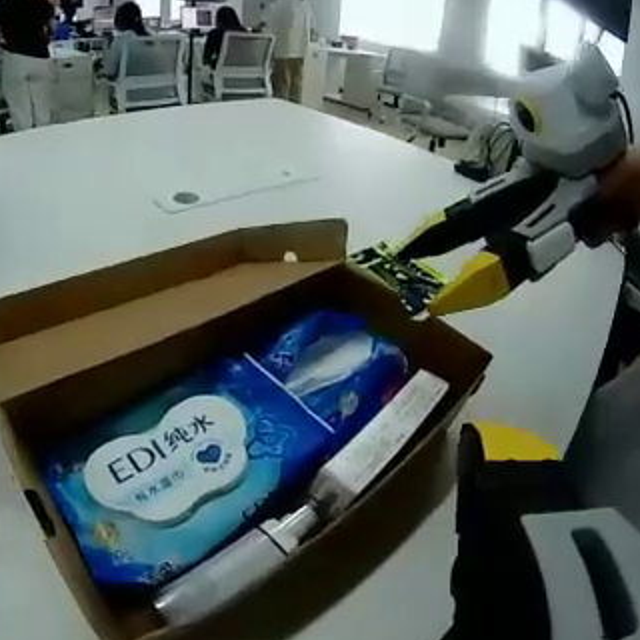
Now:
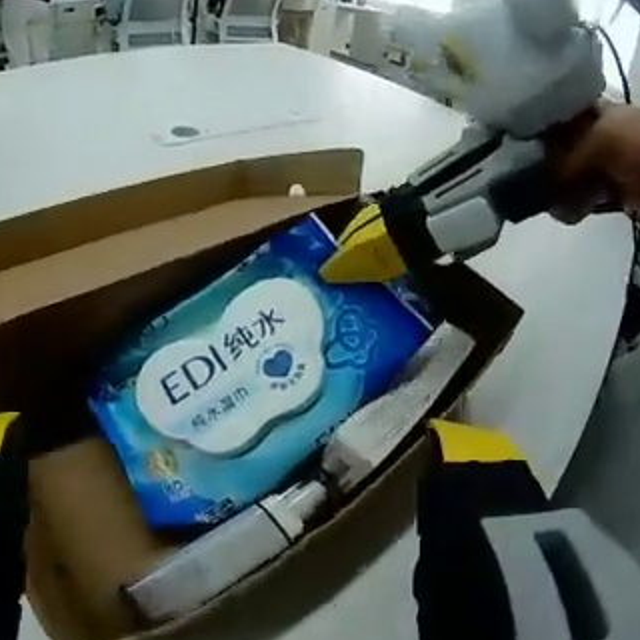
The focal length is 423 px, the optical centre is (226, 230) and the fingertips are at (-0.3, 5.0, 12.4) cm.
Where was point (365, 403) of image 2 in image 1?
[347, 442]
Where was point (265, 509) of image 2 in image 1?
[264, 531]
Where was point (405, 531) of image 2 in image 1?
[394, 549]
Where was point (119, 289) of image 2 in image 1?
[137, 357]
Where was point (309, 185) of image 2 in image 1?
[301, 251]
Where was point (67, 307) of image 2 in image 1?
[89, 373]
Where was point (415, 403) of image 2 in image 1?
[391, 441]
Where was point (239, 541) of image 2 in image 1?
[242, 557]
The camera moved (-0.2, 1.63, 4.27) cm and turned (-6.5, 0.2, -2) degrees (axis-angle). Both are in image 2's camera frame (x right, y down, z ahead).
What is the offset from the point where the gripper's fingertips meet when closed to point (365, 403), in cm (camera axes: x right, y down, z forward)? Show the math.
Match in image 1: (347, 442)
Lens distortion: too large to triangulate
Depth: about 18.6 cm
Right of the camera: about 6.7 cm
Down from the camera: about 8.4 cm
From the fingertips = (right, down, depth) - fingertips = (6.7, 8.4, 18.6) - (-0.3, 5.0, 12.4) = (7.0, 3.4, 6.2) cm
Between the fingers? no
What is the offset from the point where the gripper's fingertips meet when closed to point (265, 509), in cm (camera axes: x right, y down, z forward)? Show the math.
Match in image 1: (264, 531)
Lens distortion: too large to triangulate
Depth: about 17.3 cm
Right of the camera: about 1.9 cm
Down from the camera: about 13.5 cm
From the fingertips = (right, down, depth) - fingertips = (1.9, 13.5, 17.3) - (-0.3, 5.0, 12.4) = (2.2, 8.5, 4.9) cm
Between the fingers? no
